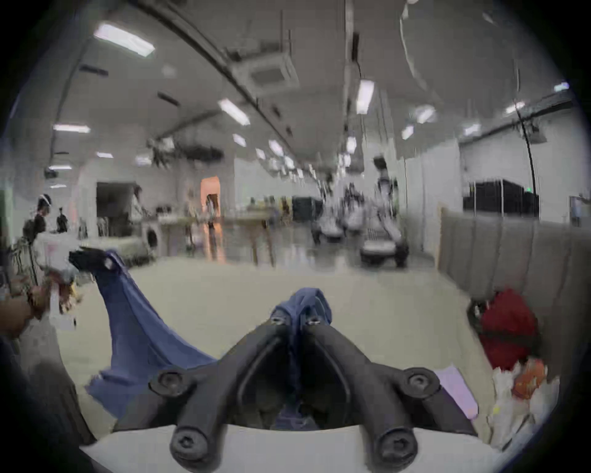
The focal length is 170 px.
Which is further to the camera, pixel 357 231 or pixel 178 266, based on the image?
pixel 357 231

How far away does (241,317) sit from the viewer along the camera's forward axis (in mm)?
539

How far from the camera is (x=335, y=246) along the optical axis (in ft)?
12.290

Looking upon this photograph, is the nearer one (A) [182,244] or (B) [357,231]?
(A) [182,244]

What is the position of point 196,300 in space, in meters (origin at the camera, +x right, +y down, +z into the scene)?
(-0.418, 0.270, 0.630)

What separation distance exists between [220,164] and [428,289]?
8172 mm

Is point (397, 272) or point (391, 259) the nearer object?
point (397, 272)

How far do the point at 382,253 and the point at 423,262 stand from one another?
885 millimetres

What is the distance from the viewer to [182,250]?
108.04 inches

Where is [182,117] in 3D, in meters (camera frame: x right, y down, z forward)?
(-4.860, -5.129, 5.322)

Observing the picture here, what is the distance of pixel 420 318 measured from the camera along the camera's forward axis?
0.445 meters

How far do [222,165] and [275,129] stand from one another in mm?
2942

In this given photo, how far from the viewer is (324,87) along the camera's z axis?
4.626 metres

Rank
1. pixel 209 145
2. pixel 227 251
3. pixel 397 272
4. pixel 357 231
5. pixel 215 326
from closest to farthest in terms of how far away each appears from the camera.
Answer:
pixel 215 326 < pixel 397 272 < pixel 227 251 < pixel 357 231 < pixel 209 145

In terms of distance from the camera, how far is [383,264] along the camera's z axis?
2.153 meters

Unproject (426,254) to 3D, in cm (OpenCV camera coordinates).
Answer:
(230.3, 31.5, 251.6)

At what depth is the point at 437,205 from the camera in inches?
84.06

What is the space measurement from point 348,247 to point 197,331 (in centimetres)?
350.6

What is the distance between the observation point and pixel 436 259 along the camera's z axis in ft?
2.691

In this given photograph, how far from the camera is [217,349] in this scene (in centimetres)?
37.6

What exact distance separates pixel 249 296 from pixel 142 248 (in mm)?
1923

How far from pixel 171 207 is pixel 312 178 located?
691.7 cm

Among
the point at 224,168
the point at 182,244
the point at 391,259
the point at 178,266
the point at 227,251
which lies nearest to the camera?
the point at 178,266
